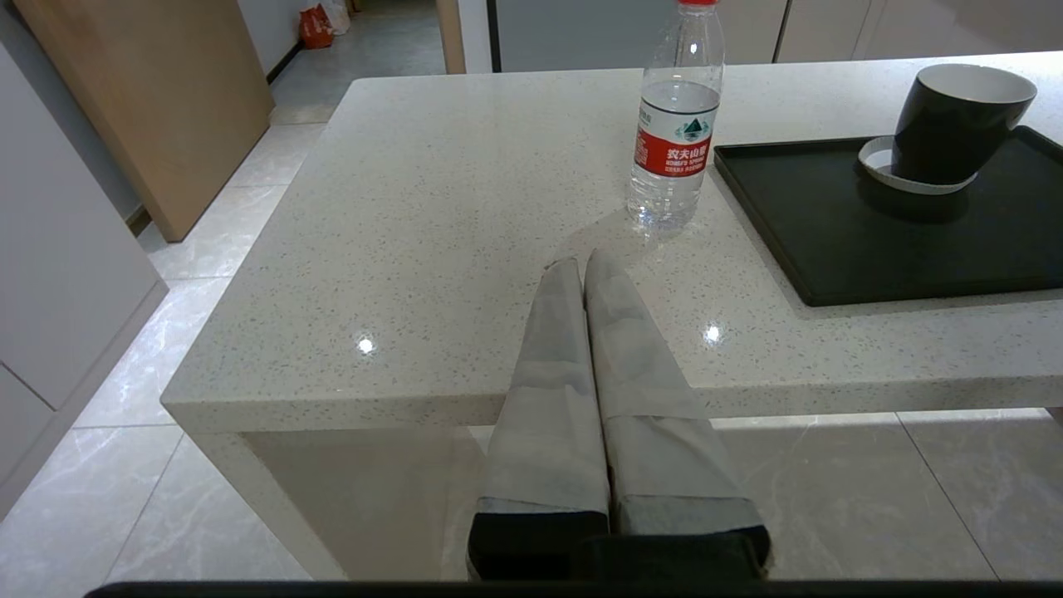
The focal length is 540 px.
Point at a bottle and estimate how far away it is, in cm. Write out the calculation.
Pixel: (673, 125)
Opposite edges: (638, 111), (714, 125)
Apparent span = sqrt((714 - 638)**2 + (125 - 111)**2) = 77 px
True span ~ 6.2 cm
Distance from the camera = focal length * true span / apparent span = 540 * 6.2 / 77 = 43.5 cm
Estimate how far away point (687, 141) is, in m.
0.429
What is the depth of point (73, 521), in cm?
129.4
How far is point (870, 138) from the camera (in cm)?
58.3
